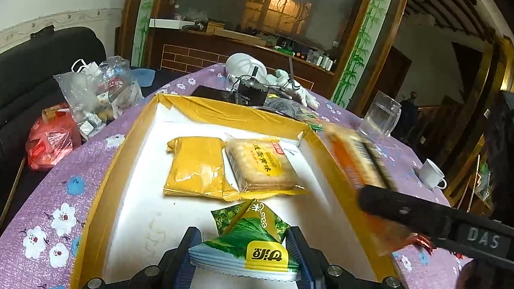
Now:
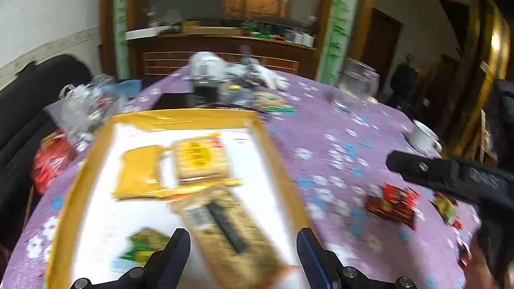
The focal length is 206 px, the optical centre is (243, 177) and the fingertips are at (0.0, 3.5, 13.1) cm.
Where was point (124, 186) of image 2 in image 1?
[181, 179]
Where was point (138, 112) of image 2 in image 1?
[186, 97]
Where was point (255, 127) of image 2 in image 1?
[305, 141]
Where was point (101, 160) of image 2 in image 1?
[140, 142]
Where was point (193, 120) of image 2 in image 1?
[247, 119]
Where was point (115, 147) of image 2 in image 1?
[152, 131]
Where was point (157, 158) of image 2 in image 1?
[220, 153]
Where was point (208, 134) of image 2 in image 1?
[262, 138]
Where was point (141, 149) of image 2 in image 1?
[199, 139]
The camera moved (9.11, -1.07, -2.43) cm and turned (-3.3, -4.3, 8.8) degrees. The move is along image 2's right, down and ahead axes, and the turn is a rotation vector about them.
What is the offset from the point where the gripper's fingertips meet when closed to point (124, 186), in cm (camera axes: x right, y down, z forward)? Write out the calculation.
Match in image 1: (181, 179)
Lens distortion: too large to triangulate
Estimated depth ≈ 20.1 cm
Right of the camera ≈ -13.2 cm
Down from the camera ≈ 0.9 cm
From the fingertips = (right, down, depth) − fingertips = (-13.2, 0.9, 20.1) − (0.0, 3.5, 13.1) = (-13.2, -2.6, 7.0) cm
Between the fingers? no
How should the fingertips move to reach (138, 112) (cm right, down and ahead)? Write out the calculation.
Match in image 1: (186, 97)
Lens distortion: too large to triangulate
Estimated depth ≈ 27.7 cm
Right of the camera ≈ -16.2 cm
Down from the camera ≈ -10.1 cm
From the fingertips = (right, down, depth) − fingertips = (-16.2, -10.1, 27.7) − (0.0, 3.5, 13.1) = (-16.2, -13.6, 14.6) cm
Between the fingers? no
